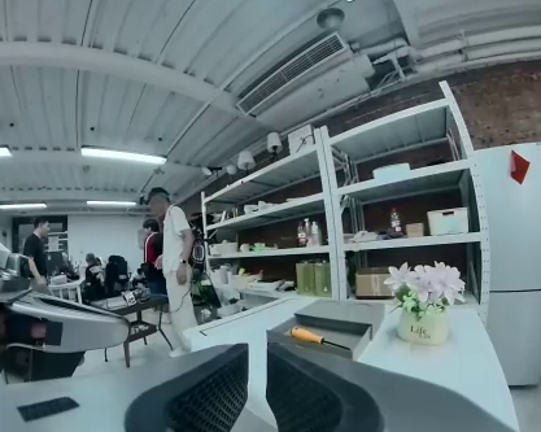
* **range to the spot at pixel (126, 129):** 2.353 m.
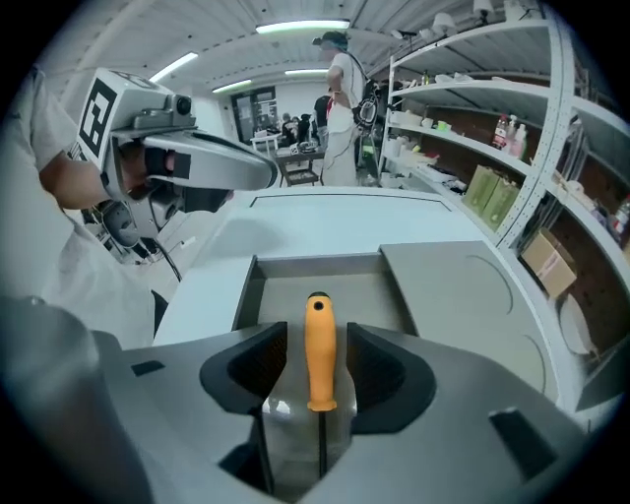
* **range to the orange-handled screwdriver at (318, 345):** 0.103 m.
